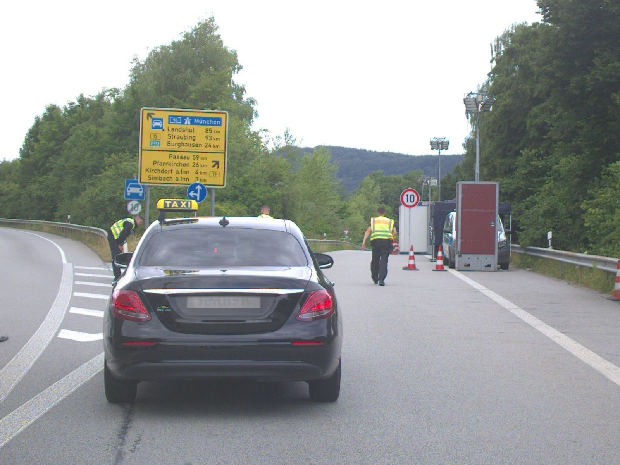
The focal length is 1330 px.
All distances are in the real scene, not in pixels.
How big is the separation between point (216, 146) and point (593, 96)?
1550 cm

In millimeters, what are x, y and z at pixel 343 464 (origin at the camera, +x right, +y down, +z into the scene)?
(200, 1402, 8067)

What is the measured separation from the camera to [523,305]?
2303 cm

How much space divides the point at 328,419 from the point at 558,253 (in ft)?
101

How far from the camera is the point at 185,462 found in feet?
26.5

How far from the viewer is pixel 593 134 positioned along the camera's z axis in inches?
1616

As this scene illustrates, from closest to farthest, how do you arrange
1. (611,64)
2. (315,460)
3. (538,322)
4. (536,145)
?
(315,460) → (538,322) → (611,64) → (536,145)

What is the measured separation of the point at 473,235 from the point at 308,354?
31.1 meters

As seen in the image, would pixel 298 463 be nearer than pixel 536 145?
Yes

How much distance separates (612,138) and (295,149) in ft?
102

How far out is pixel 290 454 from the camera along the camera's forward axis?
8.45 metres

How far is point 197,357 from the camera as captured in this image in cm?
935

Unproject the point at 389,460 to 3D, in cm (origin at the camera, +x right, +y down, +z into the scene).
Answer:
(49, 140, 820)

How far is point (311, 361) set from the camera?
9419 mm

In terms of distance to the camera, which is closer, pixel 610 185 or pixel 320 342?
pixel 320 342

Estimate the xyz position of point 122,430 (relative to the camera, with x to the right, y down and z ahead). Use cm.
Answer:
(-131, 137, 927)

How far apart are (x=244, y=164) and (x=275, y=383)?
5128 centimetres

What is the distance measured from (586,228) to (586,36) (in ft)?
20.9

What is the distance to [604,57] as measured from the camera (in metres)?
41.4

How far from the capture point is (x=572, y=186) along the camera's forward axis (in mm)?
51845

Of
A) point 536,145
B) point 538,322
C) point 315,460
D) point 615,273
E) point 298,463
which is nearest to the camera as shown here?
point 315,460

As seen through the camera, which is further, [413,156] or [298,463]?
[413,156]

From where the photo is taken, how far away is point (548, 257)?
140ft
